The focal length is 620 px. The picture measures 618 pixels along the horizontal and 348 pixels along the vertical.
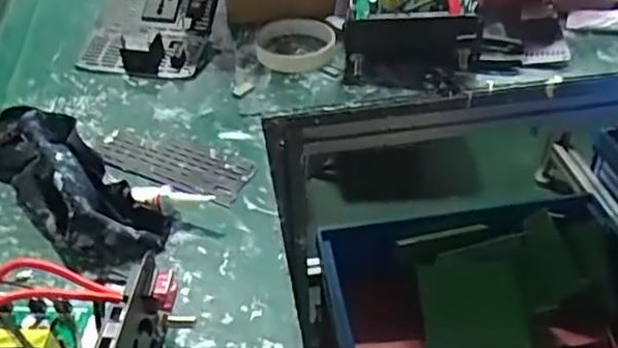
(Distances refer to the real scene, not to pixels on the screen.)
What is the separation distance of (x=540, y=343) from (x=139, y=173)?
32.29 inches

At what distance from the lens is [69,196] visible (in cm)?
43.7

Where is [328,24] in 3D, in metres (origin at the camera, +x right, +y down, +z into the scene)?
(0.022, -0.165, 0.682)

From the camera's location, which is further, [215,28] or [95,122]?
[215,28]

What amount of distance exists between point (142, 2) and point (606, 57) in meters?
0.505

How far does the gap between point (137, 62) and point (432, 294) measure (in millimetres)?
674

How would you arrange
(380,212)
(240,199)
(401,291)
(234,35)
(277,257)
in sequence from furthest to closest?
(380,212) > (401,291) > (234,35) > (240,199) > (277,257)

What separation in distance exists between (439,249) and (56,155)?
79.8 cm

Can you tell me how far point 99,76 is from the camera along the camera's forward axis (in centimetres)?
63.5

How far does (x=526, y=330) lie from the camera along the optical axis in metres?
1.075

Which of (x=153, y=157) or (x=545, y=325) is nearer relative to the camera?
(x=153, y=157)

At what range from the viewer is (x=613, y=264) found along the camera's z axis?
1.099 m

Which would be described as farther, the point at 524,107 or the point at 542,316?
the point at 542,316

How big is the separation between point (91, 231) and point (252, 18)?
14.84 inches

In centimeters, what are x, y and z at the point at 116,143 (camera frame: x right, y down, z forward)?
(-17.2, -2.7, 55.2)

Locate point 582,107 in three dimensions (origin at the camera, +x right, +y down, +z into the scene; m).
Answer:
(0.290, -0.071, 0.667)

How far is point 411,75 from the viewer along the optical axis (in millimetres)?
640

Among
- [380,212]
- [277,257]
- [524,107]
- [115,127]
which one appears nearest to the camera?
[277,257]

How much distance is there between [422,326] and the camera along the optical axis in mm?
1079

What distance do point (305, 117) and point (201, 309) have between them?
23.5 cm

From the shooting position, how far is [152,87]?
2.046 ft

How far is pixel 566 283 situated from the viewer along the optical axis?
3.576 ft

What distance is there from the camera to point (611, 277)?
3.569 ft
